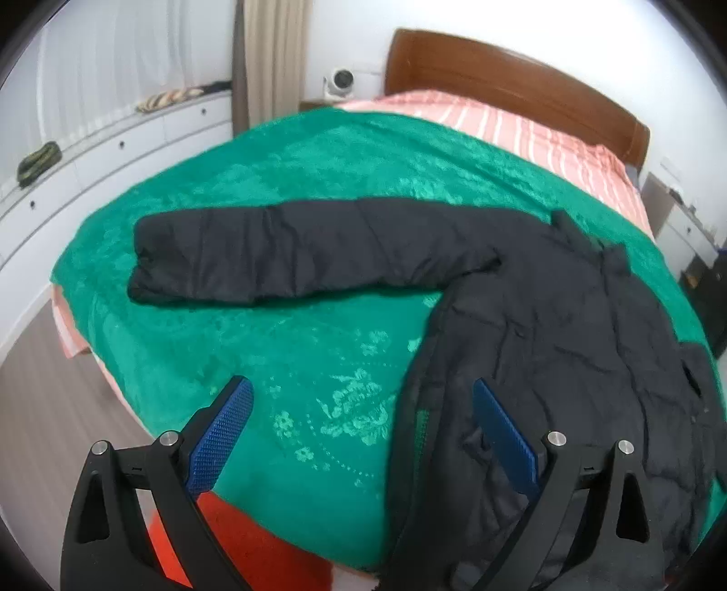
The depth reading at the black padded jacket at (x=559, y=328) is 28 cm.
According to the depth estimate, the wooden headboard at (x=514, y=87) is 133 cm from the camera.
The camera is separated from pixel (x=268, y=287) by 31 cm.
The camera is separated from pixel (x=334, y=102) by 183 cm.
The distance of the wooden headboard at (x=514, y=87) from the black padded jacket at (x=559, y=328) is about 206 cm.
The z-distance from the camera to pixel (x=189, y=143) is 155 cm.
